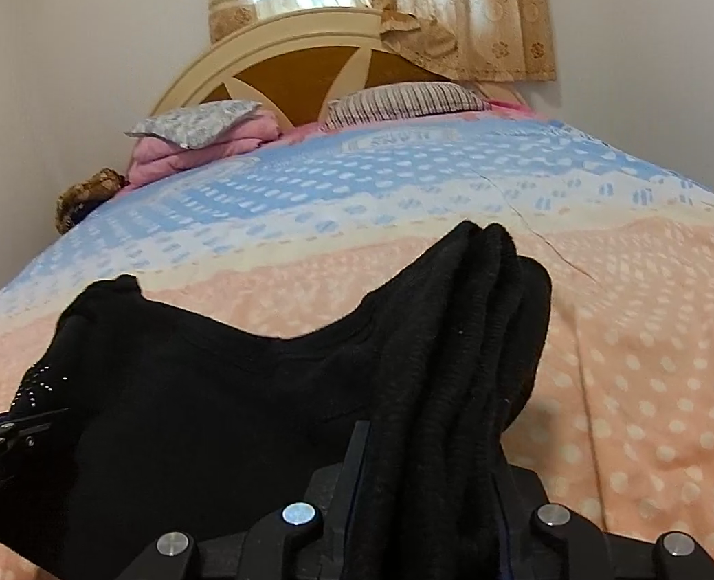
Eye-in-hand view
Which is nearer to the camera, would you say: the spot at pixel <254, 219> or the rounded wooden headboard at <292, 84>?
The spot at pixel <254, 219>.
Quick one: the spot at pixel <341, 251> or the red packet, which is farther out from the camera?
Not in the image.
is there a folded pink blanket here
Yes.
